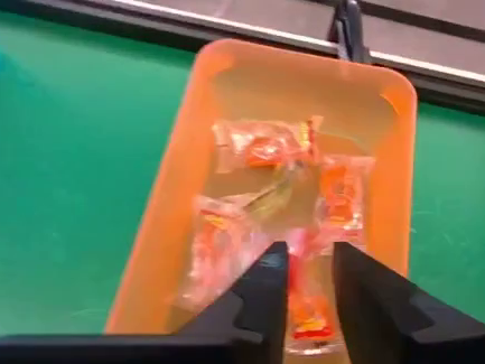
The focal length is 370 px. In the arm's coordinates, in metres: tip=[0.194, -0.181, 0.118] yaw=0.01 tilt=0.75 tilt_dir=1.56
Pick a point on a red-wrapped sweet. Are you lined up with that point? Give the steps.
Red-wrapped sweet: at (306, 300)
Where the gripper would land, going straight down: (297, 307)
Gap right in the picture ≈ 0.006 m
Gap up in the picture ≈ 0.004 m
Picture right, in the arm's axes = (cos(yaw), sin(yaw)) = (cos(0.01), sin(0.01)) = (1.000, 0.010)
Picture up, in the arm's axes = (-sin(yaw), cos(yaw)) = (-0.010, 1.000)
Move = gap right · picture right + gap up · picture up = 0.006 · (1.000, 0.010) + 0.004 · (-0.010, 1.000) = (0.006, 0.004) m
Goal = tip + move = (0.194, -0.181) + (0.006, 0.004) = (0.200, -0.177) m
Length of the move = √(0.006² + 0.004²) = 0.007 m
Lined up (within 0.02 m)? 0.007 < 0.02, so yes
